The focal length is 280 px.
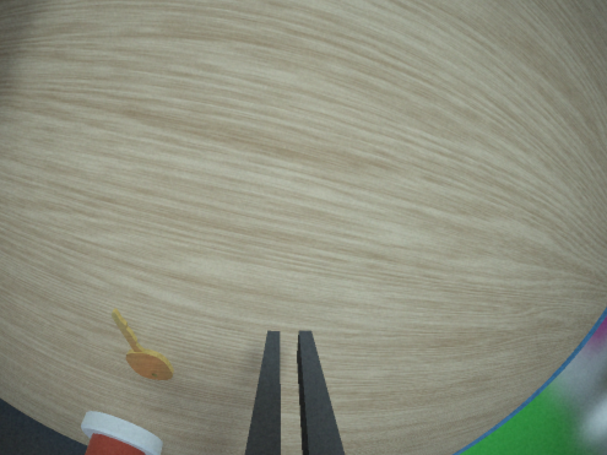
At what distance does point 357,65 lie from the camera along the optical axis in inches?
3.08

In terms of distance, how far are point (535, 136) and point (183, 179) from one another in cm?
15.4

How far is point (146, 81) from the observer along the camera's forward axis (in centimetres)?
7.2

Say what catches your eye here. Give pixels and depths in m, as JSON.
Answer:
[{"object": "key", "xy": [142, 356], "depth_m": 0.127}]

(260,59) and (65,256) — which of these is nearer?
(260,59)

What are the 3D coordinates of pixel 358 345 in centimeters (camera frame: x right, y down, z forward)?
(3.0, 6.3, 13.9)

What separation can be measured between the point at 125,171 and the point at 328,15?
0.088m

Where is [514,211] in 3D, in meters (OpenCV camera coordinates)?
(0.106, -0.006, 0.112)

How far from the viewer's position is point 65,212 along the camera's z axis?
0.088 m

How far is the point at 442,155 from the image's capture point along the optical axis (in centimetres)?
9.5

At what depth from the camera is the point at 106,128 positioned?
0.076 meters

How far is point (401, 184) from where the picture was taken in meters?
0.099

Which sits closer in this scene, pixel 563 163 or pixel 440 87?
pixel 440 87

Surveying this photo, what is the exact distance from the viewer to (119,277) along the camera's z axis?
106 millimetres

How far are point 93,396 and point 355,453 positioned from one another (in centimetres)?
27.9

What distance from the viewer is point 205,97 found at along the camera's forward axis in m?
0.078

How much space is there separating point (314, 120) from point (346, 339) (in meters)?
0.106

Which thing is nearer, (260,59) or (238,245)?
(260,59)
